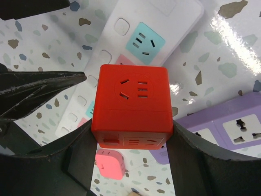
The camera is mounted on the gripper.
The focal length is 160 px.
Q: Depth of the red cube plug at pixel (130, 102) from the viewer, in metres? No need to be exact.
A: The depth is 0.12 metres.
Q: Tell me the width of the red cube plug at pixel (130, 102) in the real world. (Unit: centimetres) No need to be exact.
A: Maybe 6 centimetres.
